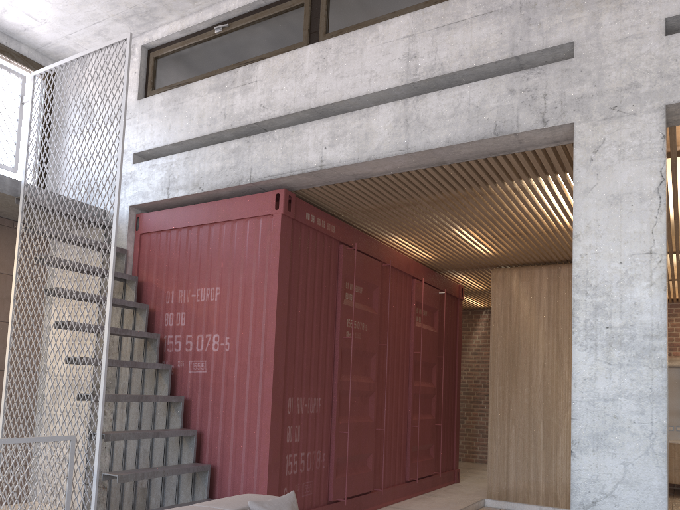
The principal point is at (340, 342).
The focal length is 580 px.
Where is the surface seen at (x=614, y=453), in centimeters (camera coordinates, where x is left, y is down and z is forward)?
(-166, 67, 351)

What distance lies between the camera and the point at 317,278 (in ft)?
18.6

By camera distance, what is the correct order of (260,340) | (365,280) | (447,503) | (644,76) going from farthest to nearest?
(447,503) > (365,280) > (260,340) > (644,76)

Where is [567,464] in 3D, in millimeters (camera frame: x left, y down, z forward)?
(-2843, 1522, 7279)

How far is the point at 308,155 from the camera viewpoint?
16.1 feet

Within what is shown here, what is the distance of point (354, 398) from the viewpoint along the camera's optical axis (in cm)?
625

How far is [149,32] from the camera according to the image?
613 centimetres

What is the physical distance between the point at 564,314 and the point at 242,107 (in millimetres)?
4687

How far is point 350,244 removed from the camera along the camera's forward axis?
618 cm

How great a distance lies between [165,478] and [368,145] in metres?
3.46

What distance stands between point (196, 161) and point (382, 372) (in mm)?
3096

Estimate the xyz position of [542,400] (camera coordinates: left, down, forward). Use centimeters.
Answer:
(-261, 74, 750)

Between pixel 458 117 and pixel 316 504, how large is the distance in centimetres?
365

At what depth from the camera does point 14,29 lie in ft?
20.4

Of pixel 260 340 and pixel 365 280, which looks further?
pixel 365 280

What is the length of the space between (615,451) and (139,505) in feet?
13.8

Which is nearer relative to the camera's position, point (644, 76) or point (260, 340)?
point (644, 76)

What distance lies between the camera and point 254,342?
5164 millimetres

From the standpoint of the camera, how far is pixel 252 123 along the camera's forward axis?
5263 millimetres

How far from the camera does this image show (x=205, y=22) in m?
5.74

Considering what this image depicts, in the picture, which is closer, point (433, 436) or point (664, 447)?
point (664, 447)

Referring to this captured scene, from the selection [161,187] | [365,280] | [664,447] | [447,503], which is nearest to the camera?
[664,447]

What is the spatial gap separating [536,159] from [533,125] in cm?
55
